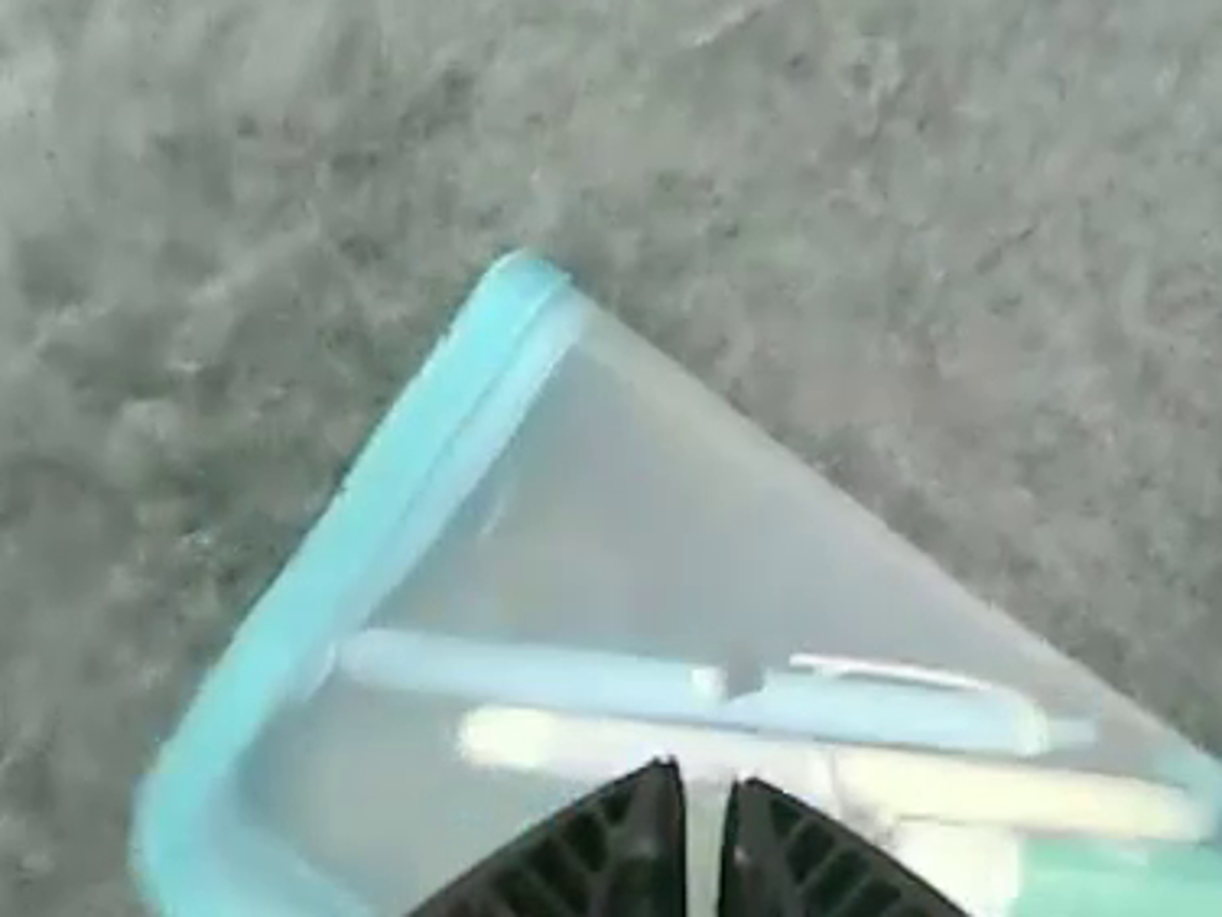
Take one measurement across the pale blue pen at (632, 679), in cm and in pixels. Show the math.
Physical span: about 13.9 cm
Edges: (336, 653), (1078, 720)
Apparent span = sqrt((1078 - 336)^2 + (720 - 653)^2) = 745 px
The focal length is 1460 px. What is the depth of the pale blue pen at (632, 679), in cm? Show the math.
Distance = focal length * physical span / apparent span = 1460 * 13.9 / 745 = 27.2 cm
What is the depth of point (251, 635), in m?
0.267
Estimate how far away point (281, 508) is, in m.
0.266
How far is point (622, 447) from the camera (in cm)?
27.2
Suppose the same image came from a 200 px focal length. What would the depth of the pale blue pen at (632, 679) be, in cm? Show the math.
Distance = focal length * physical span / apparent span = 200 * 13.9 / 745 = 3.7 cm
